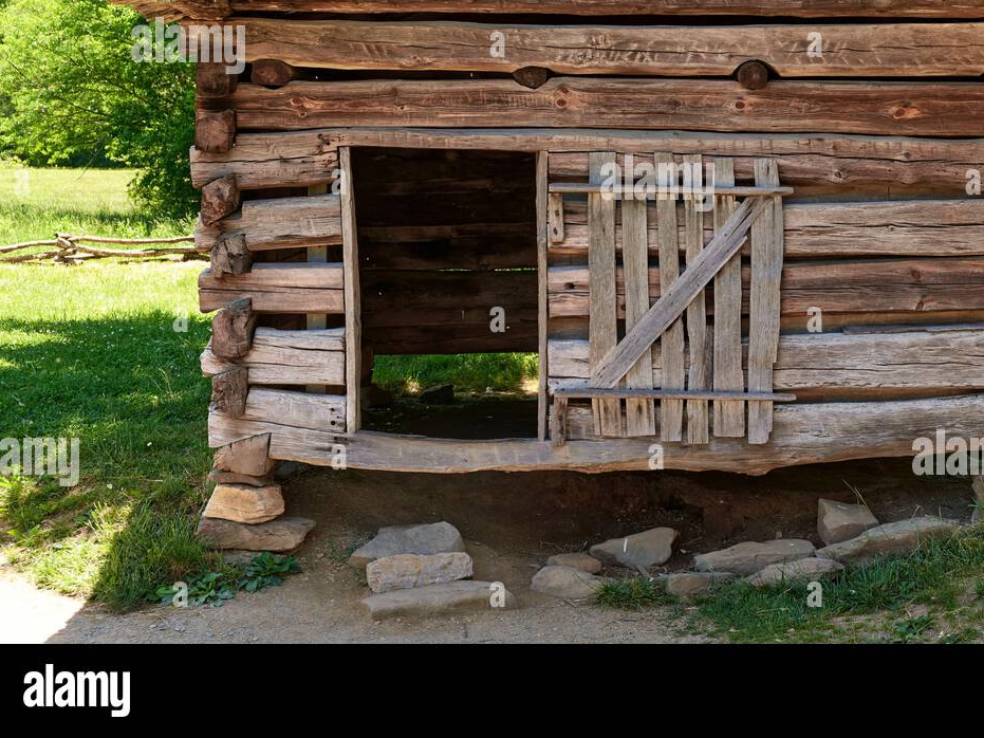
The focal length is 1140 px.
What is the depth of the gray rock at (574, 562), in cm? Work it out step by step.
Edges: (548, 558), (602, 568)
Physical span ≈ 35.9 cm
Span in pixels = √((602 − 548)² + (568 − 558)²) = 55 px
Distance from the camera = focal length × physical span ÷ span in pixels = 1140 × 35.9 ÷ 55 = 744.1 cm
